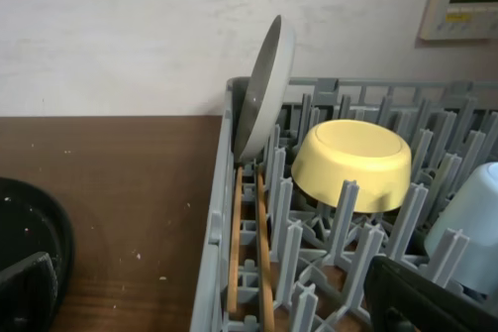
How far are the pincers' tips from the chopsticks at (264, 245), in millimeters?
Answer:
211mm
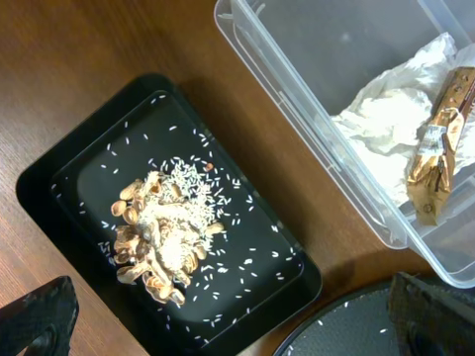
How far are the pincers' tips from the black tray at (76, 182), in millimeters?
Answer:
296mm
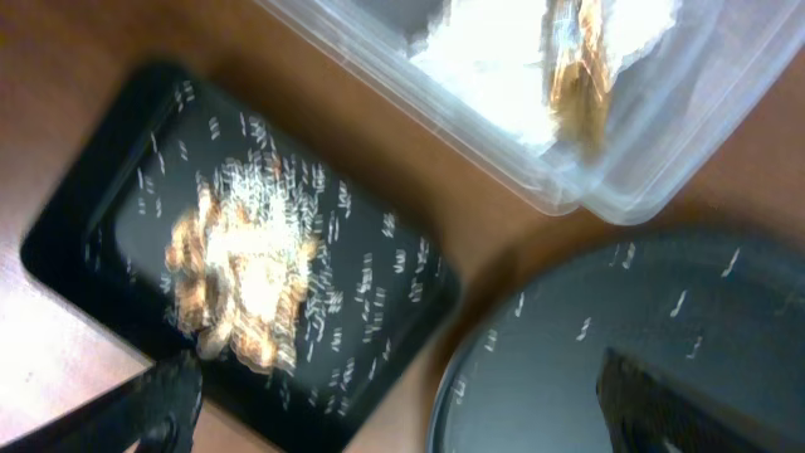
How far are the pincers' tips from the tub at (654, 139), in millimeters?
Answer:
286mm
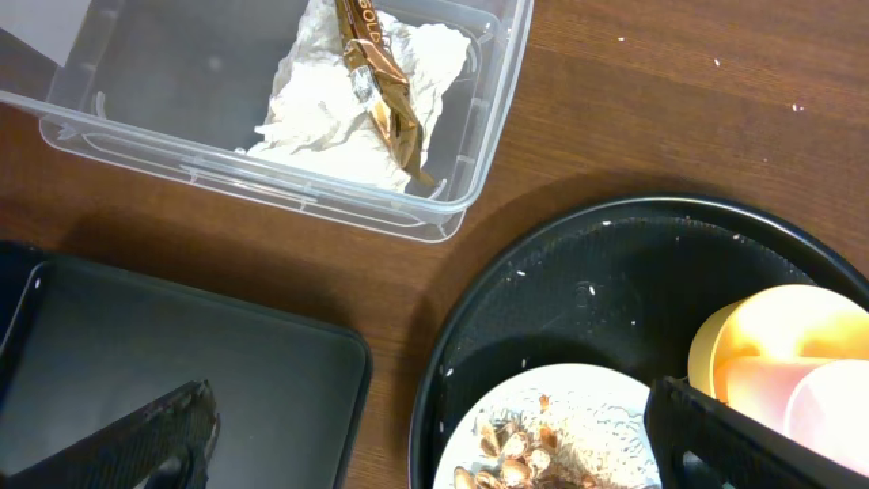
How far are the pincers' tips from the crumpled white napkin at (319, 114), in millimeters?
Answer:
264mm
